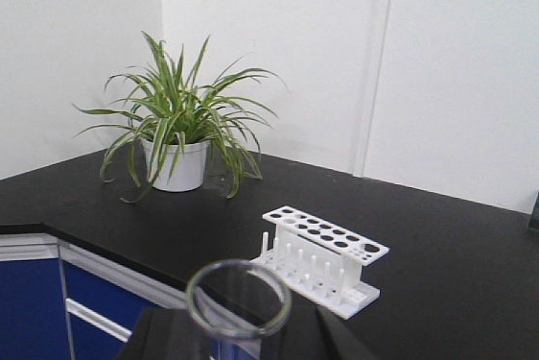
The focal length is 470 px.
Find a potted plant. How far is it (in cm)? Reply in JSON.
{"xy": [179, 117], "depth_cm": 109.2}
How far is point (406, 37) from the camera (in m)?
1.166
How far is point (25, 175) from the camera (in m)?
1.256
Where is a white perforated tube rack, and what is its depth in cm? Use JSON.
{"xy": [316, 254], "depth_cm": 80.2}
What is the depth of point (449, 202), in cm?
119.3
